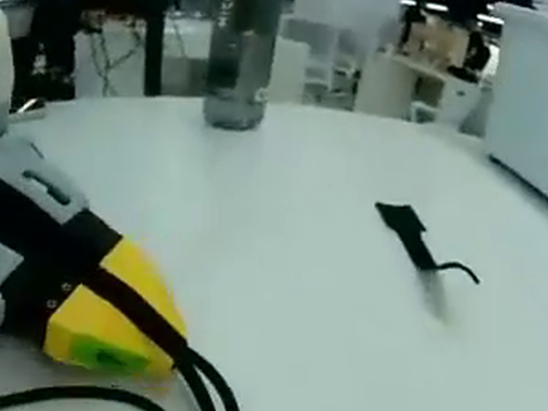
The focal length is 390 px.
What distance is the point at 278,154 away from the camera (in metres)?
0.389

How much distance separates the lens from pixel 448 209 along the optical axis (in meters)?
0.355

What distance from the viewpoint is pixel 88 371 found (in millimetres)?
134

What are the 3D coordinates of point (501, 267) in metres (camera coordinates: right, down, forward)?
(0.190, 0.042, 0.279)

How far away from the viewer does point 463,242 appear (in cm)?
30.2

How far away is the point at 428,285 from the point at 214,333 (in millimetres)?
144

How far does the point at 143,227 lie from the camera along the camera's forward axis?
23.5 centimetres

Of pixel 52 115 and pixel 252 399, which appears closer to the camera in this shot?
pixel 252 399

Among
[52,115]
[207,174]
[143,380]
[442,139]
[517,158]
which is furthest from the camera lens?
[442,139]

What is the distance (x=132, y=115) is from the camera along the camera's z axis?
444 mm

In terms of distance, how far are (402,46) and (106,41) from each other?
10.859 feet

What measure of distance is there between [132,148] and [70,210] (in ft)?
0.704

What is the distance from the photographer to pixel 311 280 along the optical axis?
0.710 ft

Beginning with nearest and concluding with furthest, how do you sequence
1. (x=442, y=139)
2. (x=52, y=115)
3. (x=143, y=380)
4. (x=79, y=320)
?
(x=79, y=320) → (x=143, y=380) → (x=52, y=115) → (x=442, y=139)

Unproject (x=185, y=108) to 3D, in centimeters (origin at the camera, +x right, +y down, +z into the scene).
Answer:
(-11.3, -13.1, 49.3)

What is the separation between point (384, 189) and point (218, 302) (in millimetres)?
229

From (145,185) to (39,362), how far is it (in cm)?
17.4

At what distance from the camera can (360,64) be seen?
3822 millimetres

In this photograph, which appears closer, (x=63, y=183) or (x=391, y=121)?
(x=63, y=183)

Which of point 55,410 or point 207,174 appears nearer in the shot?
point 55,410

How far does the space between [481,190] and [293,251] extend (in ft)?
1.064

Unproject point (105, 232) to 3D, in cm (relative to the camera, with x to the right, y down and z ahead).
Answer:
(-6.9, 1.0, 14.9)

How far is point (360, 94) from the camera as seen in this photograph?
364.3 centimetres
